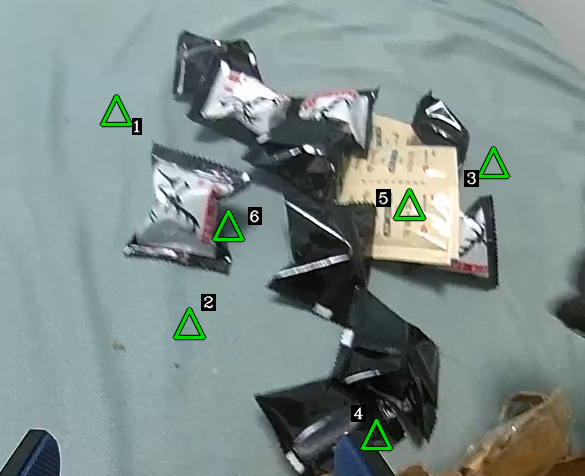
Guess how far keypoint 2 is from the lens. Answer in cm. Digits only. 21.2
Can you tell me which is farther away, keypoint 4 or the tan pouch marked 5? tan pouch marked 5
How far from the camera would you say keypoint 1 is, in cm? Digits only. 28.4
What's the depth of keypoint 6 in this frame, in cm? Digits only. 25.0
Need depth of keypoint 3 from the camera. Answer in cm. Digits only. 33.9
